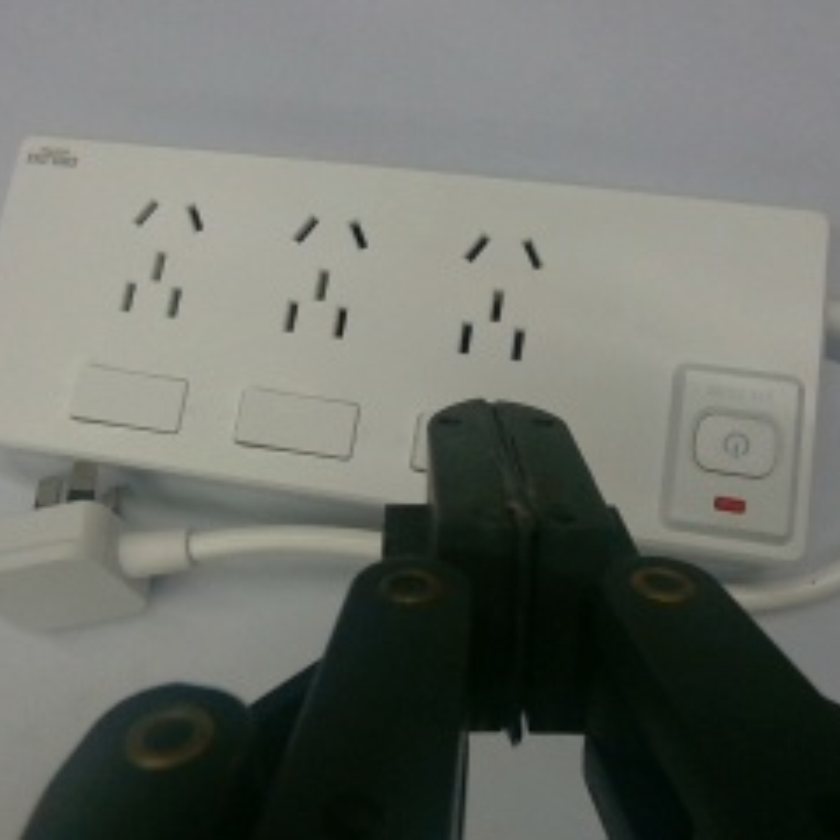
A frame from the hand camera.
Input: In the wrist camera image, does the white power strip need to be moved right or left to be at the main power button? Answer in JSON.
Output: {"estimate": "right"}
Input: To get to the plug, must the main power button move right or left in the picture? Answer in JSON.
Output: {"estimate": "left"}
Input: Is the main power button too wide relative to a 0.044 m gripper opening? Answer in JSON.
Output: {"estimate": false}
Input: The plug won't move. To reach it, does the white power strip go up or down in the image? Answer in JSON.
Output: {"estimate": "down"}
